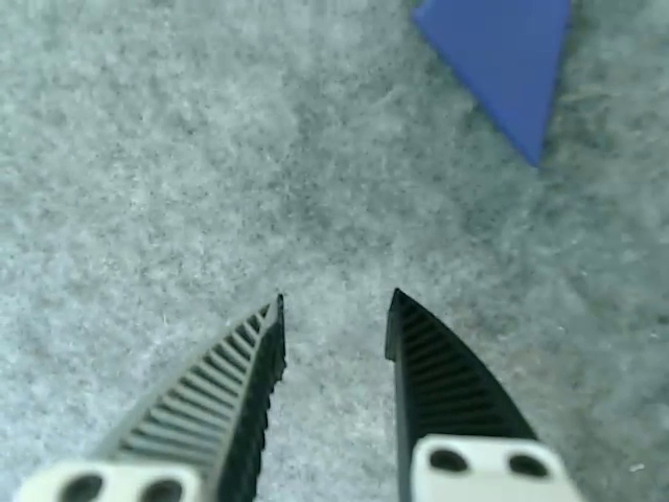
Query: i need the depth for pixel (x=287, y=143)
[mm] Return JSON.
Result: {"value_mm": 127}
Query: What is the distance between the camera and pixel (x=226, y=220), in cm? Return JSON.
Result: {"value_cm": 13.4}
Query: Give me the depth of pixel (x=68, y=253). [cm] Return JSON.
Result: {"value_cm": 13.9}
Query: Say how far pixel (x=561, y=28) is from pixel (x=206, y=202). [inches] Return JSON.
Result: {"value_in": 3.8}
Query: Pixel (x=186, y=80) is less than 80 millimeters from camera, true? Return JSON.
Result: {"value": false}
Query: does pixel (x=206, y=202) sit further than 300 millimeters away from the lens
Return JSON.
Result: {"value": false}
